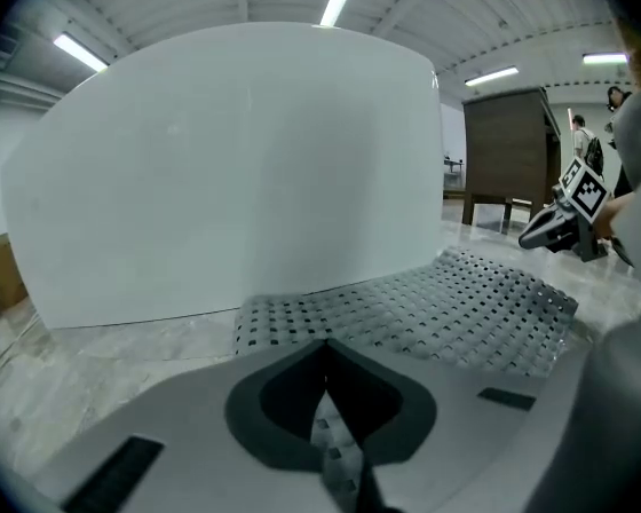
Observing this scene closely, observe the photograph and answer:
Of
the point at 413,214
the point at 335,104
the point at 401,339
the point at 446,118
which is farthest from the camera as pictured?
the point at 446,118

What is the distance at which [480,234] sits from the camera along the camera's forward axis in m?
0.673

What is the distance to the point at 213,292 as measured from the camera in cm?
29.6

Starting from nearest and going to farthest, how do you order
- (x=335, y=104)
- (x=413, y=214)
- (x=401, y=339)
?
(x=401, y=339) < (x=335, y=104) < (x=413, y=214)

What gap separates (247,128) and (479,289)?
0.525 m

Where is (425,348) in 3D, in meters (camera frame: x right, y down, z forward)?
(0.136, 0.121, 0.190)

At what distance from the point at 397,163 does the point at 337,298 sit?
31.0 cm

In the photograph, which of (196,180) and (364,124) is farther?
(364,124)

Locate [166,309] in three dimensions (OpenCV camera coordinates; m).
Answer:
(-0.314, 0.109, 0.277)

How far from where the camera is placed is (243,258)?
0.294 m

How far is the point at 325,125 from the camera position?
0.863ft

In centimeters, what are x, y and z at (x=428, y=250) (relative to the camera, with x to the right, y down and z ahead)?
(29.4, -1.7, 42.5)

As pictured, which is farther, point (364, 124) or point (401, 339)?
point (364, 124)

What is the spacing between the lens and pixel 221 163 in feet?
0.777

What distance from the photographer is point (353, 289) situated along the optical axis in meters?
0.350

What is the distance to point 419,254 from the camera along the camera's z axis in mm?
417

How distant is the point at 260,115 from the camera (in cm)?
22.8

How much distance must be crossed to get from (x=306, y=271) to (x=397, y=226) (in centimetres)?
22.9

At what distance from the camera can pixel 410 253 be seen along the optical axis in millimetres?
405

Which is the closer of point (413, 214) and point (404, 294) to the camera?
point (404, 294)

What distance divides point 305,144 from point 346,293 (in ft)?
0.933

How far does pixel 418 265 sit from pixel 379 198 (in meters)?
0.217

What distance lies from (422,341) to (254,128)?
1.338ft
